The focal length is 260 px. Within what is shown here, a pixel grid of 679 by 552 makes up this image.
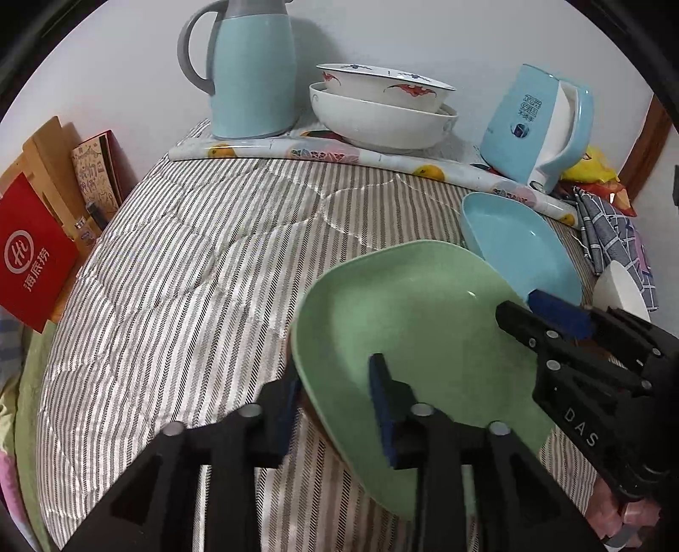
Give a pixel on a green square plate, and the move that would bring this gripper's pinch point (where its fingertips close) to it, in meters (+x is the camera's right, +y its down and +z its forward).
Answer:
(416,314), offset (0.053, -0.022, 0.034)

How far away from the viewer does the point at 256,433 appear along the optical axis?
0.234 feet

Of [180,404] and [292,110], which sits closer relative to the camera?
[180,404]

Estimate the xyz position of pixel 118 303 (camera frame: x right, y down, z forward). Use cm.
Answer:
(-18.5, 0.7, 16.6)

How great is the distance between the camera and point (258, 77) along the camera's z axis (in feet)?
0.738

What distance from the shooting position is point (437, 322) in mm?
163

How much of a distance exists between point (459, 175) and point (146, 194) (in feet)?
1.232

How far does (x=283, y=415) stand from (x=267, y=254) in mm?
146

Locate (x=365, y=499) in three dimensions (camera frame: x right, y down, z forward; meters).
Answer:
(0.017, 0.117, 0.116)

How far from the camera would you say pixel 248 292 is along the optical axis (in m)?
0.182

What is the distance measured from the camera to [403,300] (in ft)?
0.546

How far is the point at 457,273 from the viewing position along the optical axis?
169 millimetres

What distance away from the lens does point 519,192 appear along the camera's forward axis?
25.9 cm

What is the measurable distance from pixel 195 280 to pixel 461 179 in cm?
29.9

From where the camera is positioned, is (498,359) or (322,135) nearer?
(498,359)

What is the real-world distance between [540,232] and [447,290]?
184 mm

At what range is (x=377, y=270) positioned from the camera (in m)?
0.161

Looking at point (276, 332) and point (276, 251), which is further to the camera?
point (276, 251)
